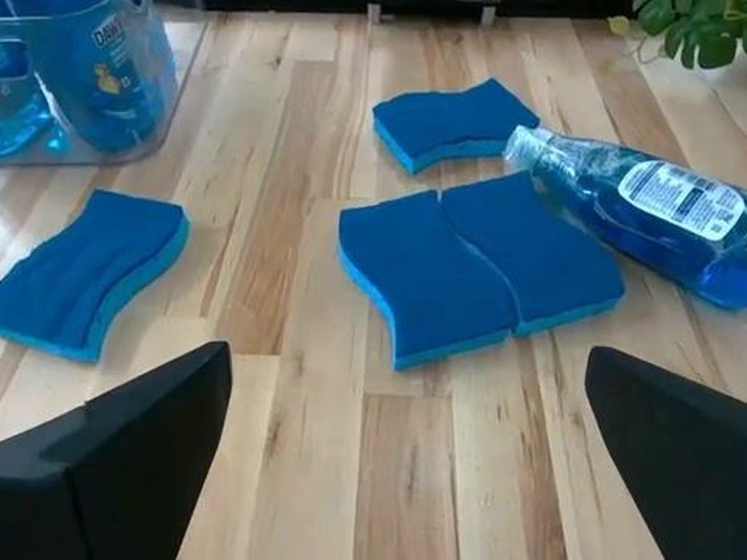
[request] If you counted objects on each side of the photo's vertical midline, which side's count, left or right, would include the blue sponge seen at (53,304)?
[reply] left
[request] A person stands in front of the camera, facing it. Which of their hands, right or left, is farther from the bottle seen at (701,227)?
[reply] right
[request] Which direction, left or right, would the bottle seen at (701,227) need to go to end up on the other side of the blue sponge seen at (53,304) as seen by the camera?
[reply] left
